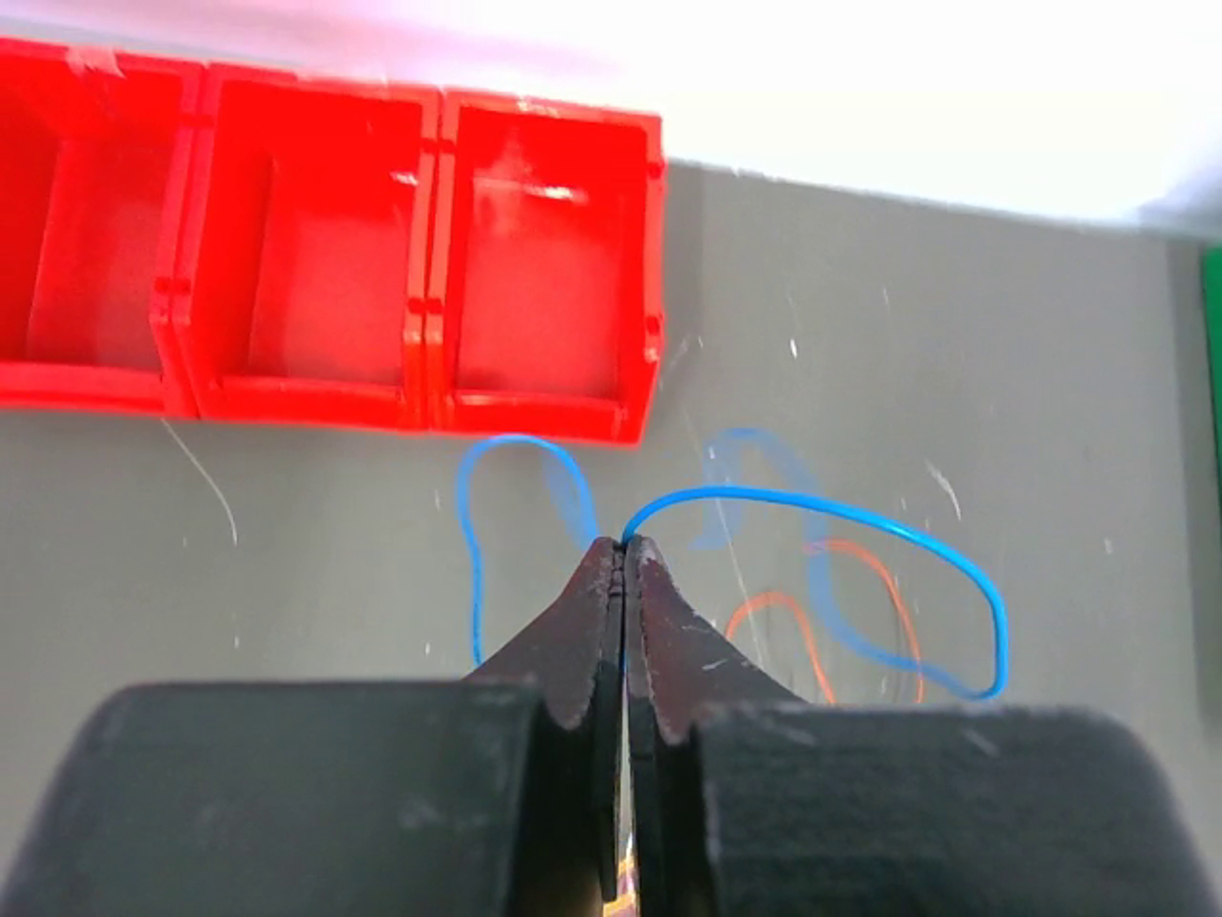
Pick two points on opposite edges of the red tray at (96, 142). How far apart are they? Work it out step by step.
Physical span ≈ 17.5 cm
Opposite edges: (95, 408), (101, 60)
Apparent span = √((101 − 95)² + (408 − 60)²) = 348 px
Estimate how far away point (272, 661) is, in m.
0.417
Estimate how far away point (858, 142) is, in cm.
51.0
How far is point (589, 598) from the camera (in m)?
0.108
